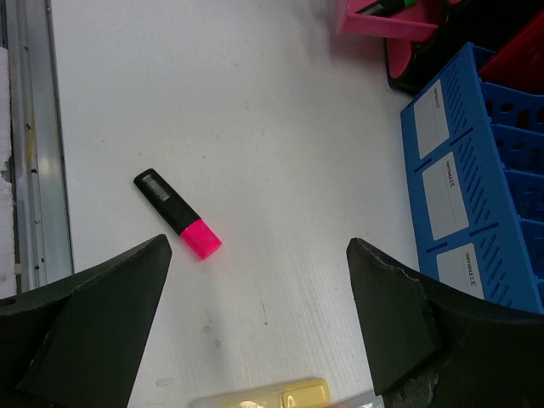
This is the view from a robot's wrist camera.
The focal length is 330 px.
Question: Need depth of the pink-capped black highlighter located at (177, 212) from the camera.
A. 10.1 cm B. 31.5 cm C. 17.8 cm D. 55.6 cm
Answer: B.

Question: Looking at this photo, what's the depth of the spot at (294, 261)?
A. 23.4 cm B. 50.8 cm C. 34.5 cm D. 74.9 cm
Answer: C.

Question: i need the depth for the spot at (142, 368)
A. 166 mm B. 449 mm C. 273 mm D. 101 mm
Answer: C.

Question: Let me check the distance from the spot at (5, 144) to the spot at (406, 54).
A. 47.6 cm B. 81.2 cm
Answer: A.

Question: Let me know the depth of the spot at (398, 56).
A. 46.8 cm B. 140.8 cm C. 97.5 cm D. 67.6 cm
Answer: A.

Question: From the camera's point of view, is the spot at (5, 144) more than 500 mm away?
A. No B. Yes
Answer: A.

